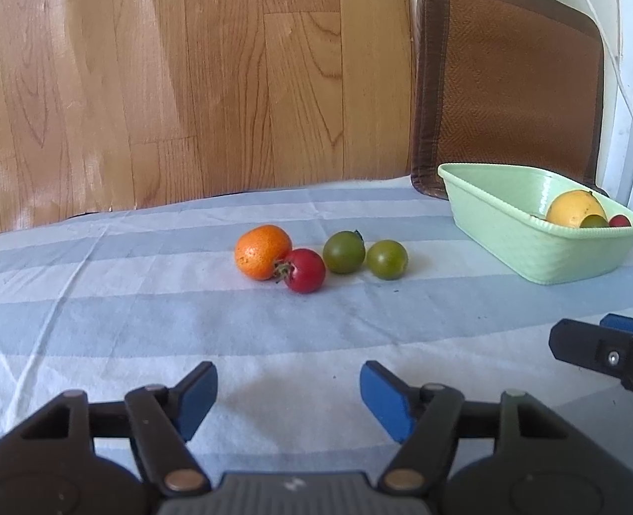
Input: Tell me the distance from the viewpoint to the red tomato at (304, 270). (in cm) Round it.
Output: That's 23 cm.
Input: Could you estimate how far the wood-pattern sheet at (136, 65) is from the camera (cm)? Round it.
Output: That's 36 cm.
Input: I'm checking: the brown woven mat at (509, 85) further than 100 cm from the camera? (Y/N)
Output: N
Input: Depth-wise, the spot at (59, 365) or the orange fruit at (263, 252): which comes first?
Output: That's the spot at (59, 365).
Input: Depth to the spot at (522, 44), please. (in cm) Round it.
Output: It's 39 cm away.
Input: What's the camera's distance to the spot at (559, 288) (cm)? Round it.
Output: Close to 24 cm.
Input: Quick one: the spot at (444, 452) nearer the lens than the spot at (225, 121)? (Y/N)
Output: Y
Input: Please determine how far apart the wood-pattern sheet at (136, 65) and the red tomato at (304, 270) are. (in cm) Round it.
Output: Around 34 cm, point to point.
